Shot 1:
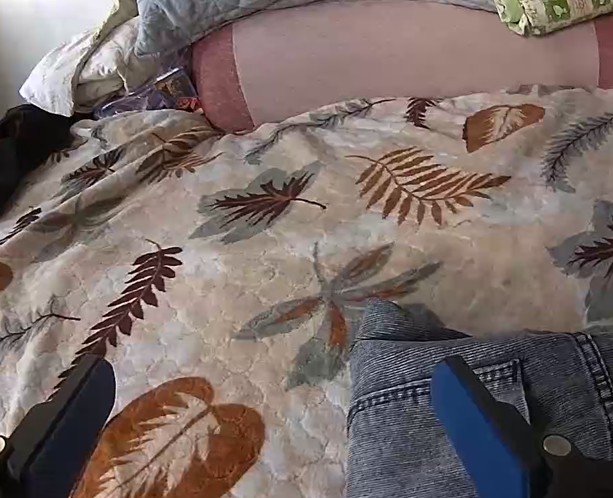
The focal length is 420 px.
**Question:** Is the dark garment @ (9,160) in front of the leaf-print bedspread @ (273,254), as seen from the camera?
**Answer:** no

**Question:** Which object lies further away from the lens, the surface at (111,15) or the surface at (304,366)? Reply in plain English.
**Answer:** Looks like the surface at (111,15).

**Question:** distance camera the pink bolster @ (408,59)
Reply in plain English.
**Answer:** 58.7cm from the camera.

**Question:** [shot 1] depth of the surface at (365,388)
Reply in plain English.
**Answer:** Roughly 21.7cm from the viewpoint.

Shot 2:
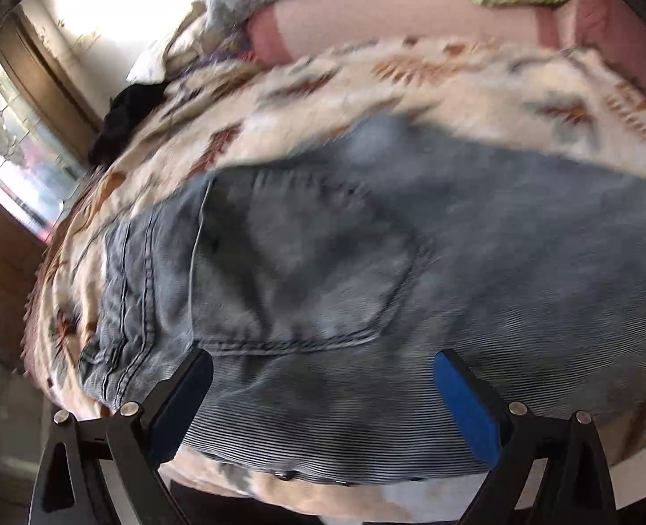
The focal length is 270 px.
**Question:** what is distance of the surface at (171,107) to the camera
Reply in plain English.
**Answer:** 52.8cm.

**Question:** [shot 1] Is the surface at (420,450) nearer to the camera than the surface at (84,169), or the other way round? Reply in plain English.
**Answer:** The surface at (420,450) is closest.

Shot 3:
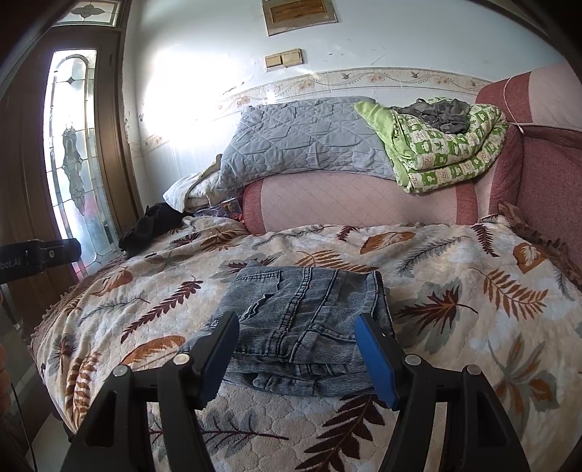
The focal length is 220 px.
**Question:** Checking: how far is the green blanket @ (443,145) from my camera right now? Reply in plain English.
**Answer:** 42.1cm or so.

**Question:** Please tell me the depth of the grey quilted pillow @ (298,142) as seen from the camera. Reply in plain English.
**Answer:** Maybe 61.8cm.

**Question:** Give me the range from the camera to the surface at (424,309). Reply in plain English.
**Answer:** Roughly 28.1cm from the viewpoint.

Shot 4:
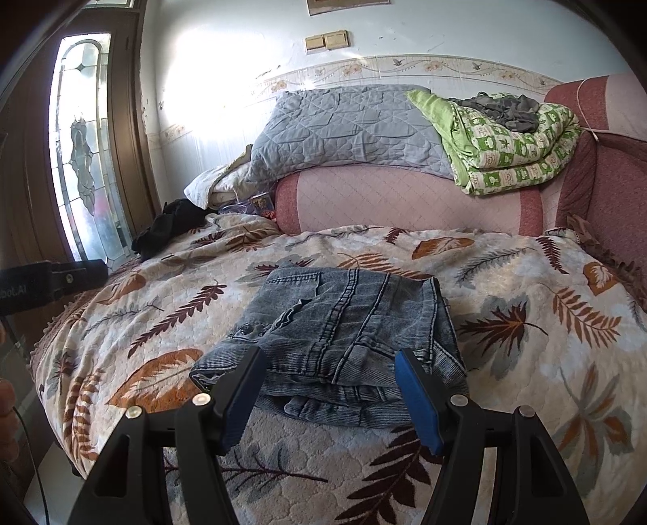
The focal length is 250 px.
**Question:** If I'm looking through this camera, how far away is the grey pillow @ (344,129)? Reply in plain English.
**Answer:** That's 55.9cm.

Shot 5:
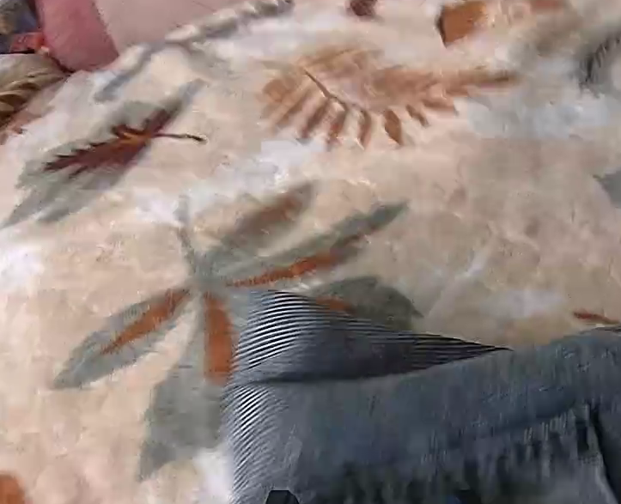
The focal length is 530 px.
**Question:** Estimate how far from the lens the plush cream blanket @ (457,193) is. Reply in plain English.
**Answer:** It's roughly 24.6cm from the lens.

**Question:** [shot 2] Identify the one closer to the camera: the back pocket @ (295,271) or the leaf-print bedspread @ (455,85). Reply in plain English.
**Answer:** I'd say the back pocket.

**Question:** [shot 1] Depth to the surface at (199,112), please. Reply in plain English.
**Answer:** About 71.7cm.

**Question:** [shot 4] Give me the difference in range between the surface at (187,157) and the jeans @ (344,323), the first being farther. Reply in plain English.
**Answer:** It's 78.1cm deeper.

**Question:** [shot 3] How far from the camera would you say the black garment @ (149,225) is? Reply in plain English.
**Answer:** The depth is 75.8cm.

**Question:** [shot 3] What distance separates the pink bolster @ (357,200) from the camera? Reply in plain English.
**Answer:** The pink bolster @ (357,200) sits about 62.6cm away.

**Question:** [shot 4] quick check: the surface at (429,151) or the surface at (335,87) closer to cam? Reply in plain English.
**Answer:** Looks like the surface at (429,151).

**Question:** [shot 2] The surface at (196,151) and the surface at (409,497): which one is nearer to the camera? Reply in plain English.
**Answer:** the surface at (409,497)

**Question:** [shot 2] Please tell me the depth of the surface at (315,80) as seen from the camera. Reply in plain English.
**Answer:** 36.4cm.

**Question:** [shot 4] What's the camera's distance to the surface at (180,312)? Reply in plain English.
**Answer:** 37.3cm from the camera.

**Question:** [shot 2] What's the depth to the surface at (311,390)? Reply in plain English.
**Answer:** 11.0cm.

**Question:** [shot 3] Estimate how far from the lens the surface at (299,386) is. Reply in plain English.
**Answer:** Estimated at 19.4cm.

